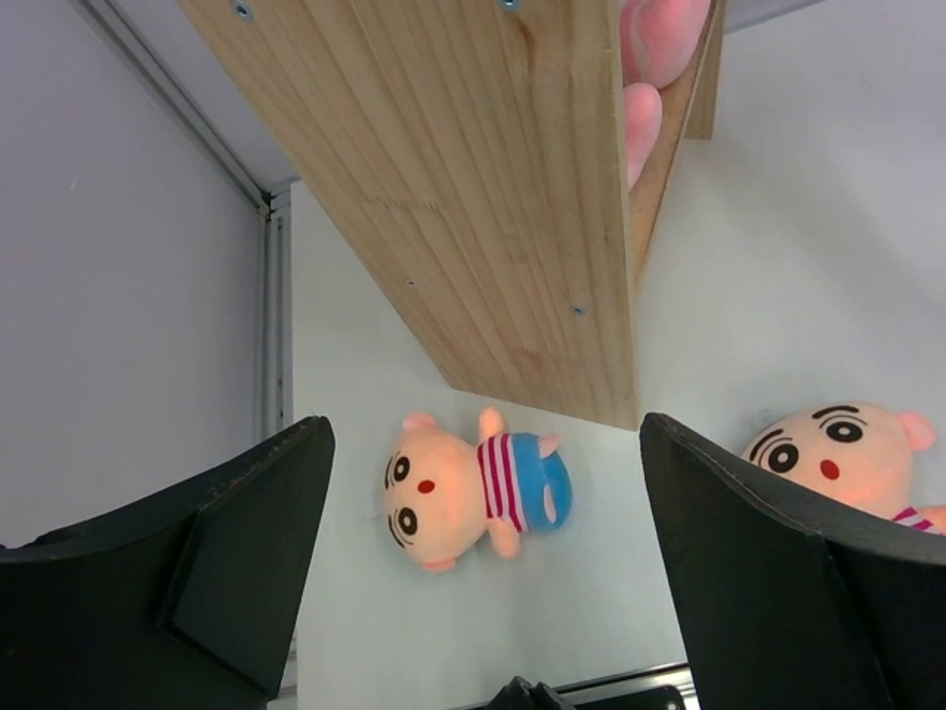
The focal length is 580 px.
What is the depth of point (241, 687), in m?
0.096
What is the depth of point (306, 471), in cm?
12.9
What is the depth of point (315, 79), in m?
0.278
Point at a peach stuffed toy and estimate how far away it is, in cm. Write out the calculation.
Pixel: (451, 488)
Endpoints: (385, 495), (570, 483)
Apparent size = √((570 − 385)² + (495 − 483)²) = 185 px
Physical size ≈ 16.0 cm
Depth = focal length × physical size ÷ apparent size = 580 × 16.0 ÷ 185 = 50.2 cm
